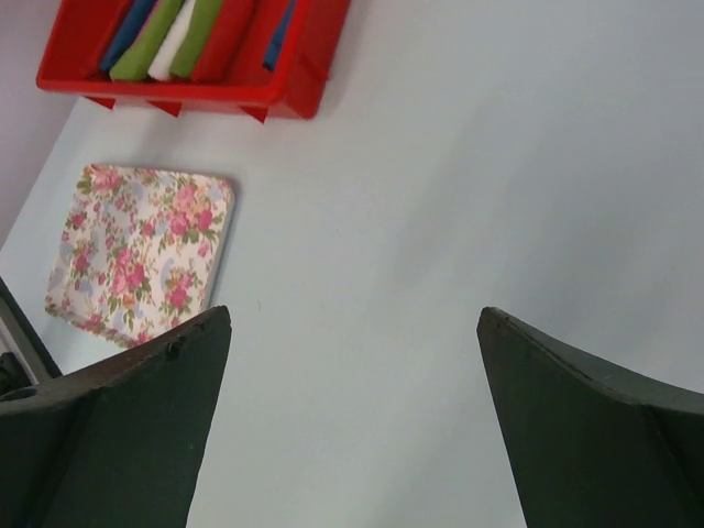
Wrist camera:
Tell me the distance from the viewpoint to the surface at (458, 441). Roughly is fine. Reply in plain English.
That's 0.33 metres.
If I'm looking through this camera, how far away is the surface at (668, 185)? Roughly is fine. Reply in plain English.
That's 0.29 metres.
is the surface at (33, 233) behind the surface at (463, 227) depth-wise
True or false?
True
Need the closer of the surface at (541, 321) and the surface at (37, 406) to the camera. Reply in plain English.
The surface at (37, 406), by the look of it.
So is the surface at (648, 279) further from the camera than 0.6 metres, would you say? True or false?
False
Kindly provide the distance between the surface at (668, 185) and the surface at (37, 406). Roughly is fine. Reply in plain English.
That's roughly 0.36 metres.
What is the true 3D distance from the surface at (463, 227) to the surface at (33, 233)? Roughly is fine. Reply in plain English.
Best guess: 0.66 metres.
